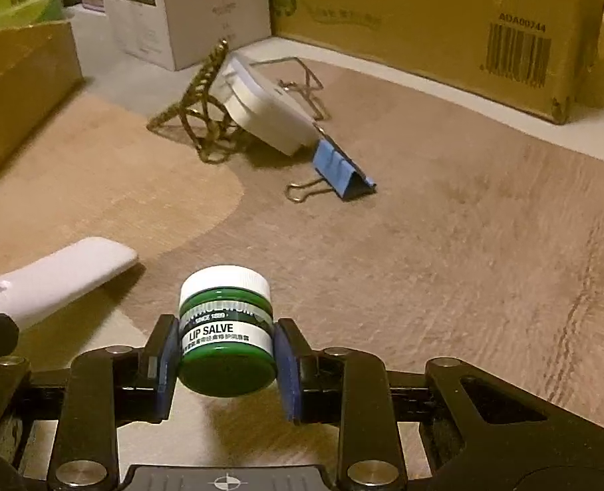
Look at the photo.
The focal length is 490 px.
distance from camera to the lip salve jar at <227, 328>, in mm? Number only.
123
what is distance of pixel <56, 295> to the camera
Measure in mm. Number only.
194
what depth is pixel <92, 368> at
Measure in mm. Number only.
83
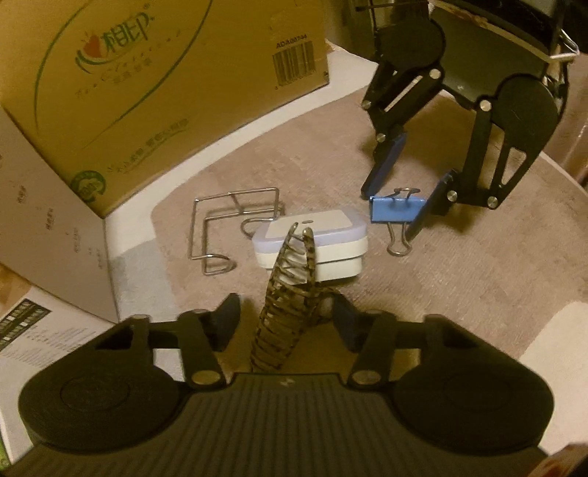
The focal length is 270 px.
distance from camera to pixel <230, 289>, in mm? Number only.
185
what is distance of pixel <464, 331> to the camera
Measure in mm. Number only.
74
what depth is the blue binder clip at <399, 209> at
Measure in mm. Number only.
181
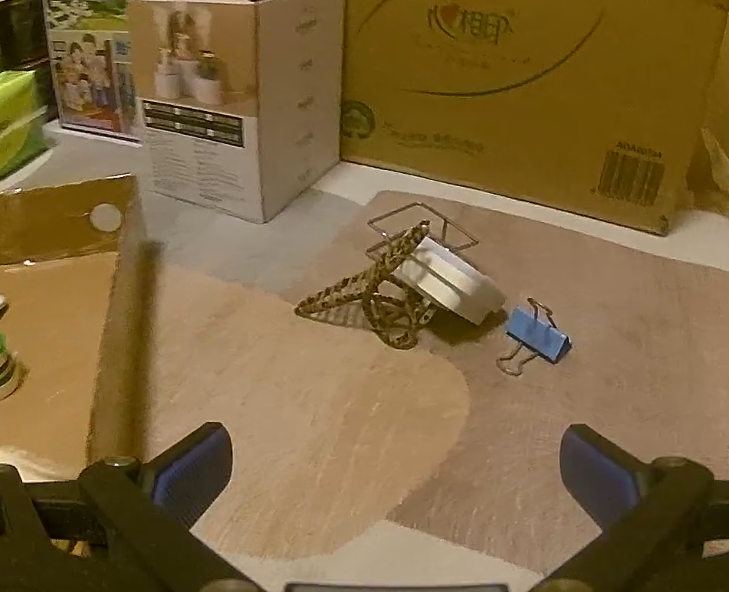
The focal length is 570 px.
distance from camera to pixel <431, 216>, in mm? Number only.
462
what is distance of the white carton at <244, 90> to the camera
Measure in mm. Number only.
377
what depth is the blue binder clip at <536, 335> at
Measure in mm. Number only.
342
